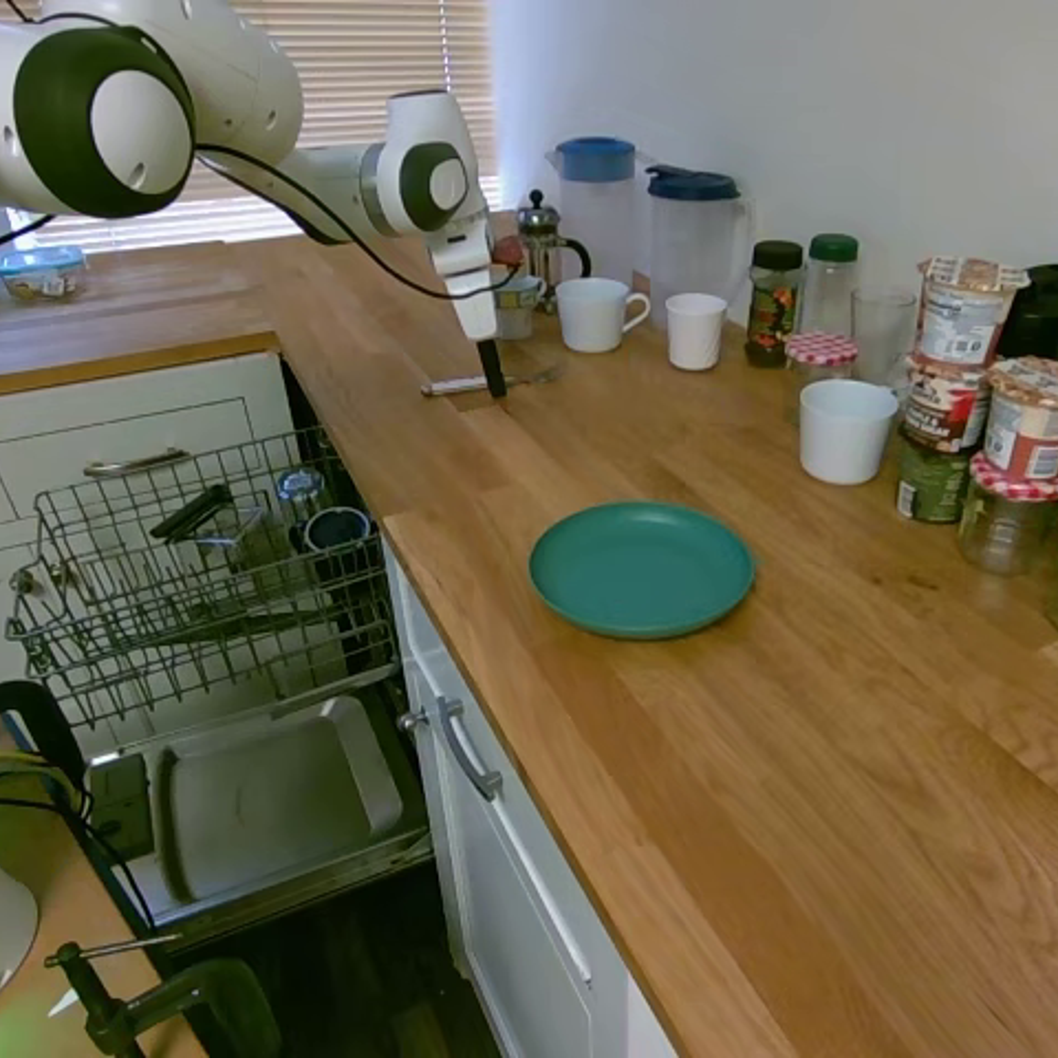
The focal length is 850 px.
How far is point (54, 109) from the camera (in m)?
0.469
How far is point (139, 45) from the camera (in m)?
0.505
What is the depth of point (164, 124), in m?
0.507
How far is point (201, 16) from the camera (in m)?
0.581
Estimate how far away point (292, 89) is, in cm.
66.4
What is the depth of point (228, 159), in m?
0.673
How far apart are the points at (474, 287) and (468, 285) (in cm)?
0.8
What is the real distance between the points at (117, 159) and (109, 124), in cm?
1.9
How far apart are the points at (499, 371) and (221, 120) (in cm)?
46.6
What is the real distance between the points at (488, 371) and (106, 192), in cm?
56.8
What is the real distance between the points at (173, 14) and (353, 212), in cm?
31.0
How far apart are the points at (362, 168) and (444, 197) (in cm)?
8.3
